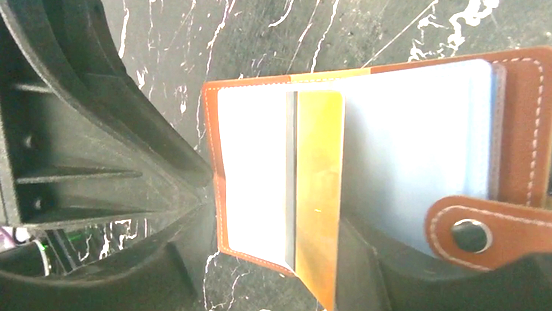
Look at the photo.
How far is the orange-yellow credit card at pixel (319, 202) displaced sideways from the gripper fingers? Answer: 2.6 centimeters right, approximately.
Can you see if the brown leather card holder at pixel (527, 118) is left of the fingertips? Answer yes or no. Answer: No
